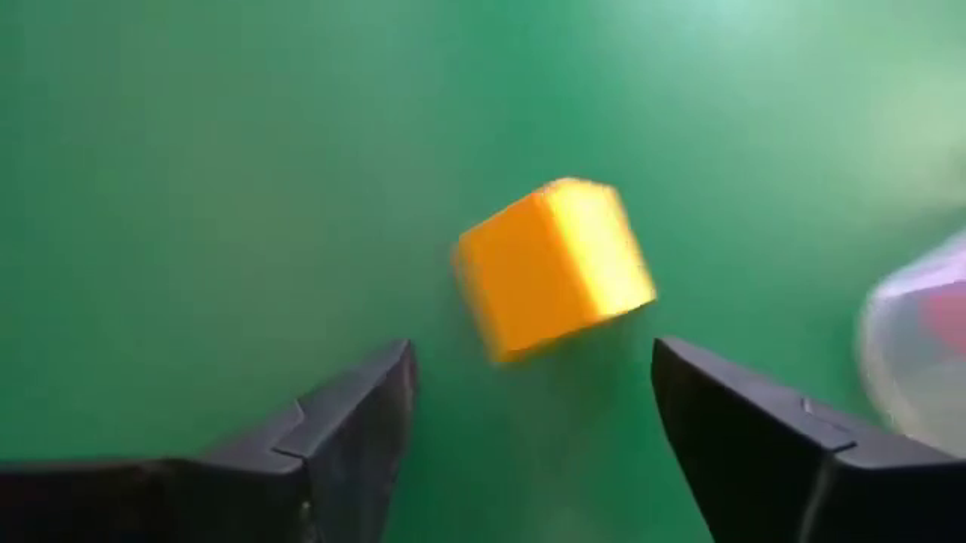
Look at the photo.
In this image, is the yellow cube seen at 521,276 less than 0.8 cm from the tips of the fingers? no
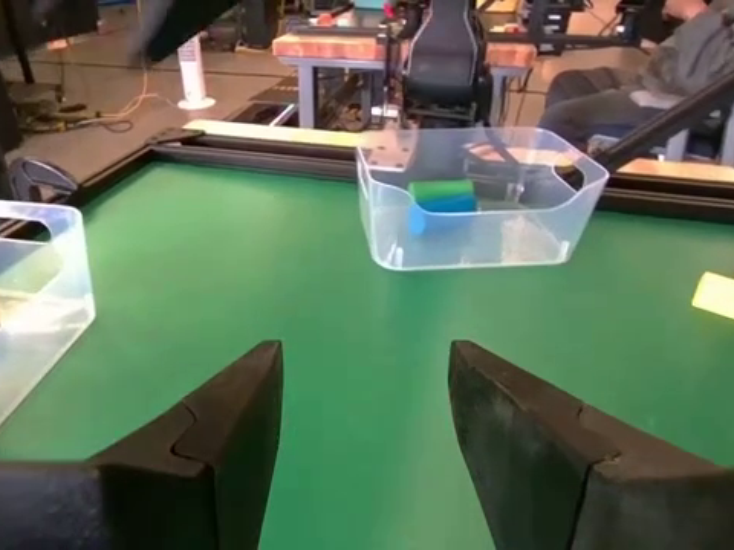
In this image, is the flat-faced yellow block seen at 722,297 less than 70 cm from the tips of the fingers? yes
